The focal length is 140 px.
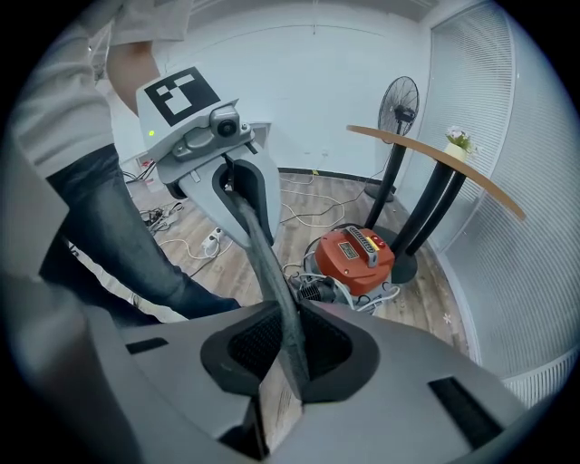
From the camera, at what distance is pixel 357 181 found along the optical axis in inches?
74.95

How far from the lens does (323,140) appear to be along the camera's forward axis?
5.355ft

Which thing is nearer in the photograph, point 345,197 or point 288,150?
point 345,197

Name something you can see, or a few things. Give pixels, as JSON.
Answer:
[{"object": "dust bag", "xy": [272, 281]}, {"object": "round table", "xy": [426, 149]}, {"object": "fan", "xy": [398, 100]}]

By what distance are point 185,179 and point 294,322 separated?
6.02 inches

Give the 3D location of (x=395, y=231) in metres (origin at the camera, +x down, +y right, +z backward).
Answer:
(-0.016, 0.977, -1.120)

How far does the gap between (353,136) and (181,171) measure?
2.097m

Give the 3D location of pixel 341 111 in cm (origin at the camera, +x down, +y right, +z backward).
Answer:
(-153.0, 61.0, -133.1)

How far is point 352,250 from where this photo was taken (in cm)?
38.5

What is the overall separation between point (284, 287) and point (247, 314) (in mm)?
38

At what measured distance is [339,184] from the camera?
5.832 ft

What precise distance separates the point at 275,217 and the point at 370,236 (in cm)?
42.1

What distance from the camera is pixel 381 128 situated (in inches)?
45.02

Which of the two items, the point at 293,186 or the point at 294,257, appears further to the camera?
the point at 293,186

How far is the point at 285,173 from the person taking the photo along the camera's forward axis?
198.5cm

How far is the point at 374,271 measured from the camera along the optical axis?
1.117ft

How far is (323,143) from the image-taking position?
1667 millimetres

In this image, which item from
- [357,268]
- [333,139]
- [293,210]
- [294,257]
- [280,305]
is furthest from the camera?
[333,139]
